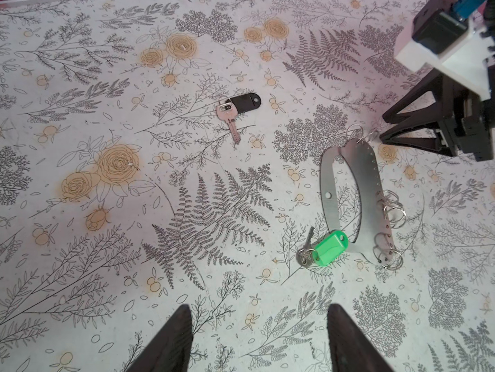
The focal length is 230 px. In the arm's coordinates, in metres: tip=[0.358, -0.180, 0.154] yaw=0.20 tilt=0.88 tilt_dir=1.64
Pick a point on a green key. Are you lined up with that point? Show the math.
Green key: pixel (332, 245)
Going straight down, the gripper lands at: (236, 301)
Error right in the image ≈ 0.104 m
Error up in the image ≈ 0.050 m
Image right, in the arm's axes = (cos(yaw), sin(yaw)) = (cos(0.20), sin(0.20)) = (0.980, 0.199)
Image up, in the arm's axes = (-sin(yaw), cos(yaw)) = (-0.199, 0.980)
Move = error right × image right + error up × image up = 0.104 × (0.980, 0.199) + 0.050 × (-0.199, 0.980) = (0.092, 0.070) m
Goal = tip + move = (0.358, -0.180) + (0.092, 0.070) = (0.450, -0.110) m
Length of the move = √(0.092² + 0.070²) = 0.116 m
Lined up (within 0.02 m)? 0.116 ≥ 0.02, so no
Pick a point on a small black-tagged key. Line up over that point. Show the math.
Small black-tagged key: pixel (249, 101)
Going straight down, the gripper lands at: (236, 301)
Error right in the image ≈ 0.008 m
Error up in the image ≈ 0.219 m
Image right, in the arm's axes = (cos(yaw), sin(yaw)) = (cos(0.20), sin(0.20)) = (0.980, 0.199)
Image up, in the arm's axes = (-sin(yaw), cos(yaw)) = (-0.199, 0.980)
Move = error right × image right + error up × image up = 0.008 × (0.980, 0.199) + 0.219 × (-0.199, 0.980) = (-0.036, 0.216) m
Goal = tip + move = (0.358, -0.180) + (-0.036, 0.216) = (0.322, 0.036) m
Length of the move = √((-0.036)² + 0.216²) = 0.219 m
Lined up already (within 0.02 m)? 0.219 ≥ 0.02, so no
